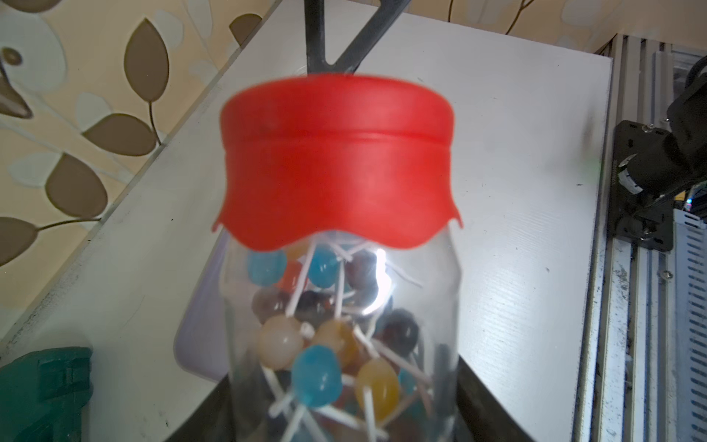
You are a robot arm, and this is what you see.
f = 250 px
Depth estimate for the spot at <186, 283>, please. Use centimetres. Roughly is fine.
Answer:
About 36 centimetres
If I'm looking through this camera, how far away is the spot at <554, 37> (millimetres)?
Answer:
About 518 millimetres
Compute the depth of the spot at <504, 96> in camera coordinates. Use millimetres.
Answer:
About 441 millimetres
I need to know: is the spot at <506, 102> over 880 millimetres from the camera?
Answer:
Nope
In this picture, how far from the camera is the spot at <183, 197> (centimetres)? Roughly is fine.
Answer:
About 41 centimetres
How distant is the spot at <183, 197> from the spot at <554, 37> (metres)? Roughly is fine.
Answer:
About 0.79 metres
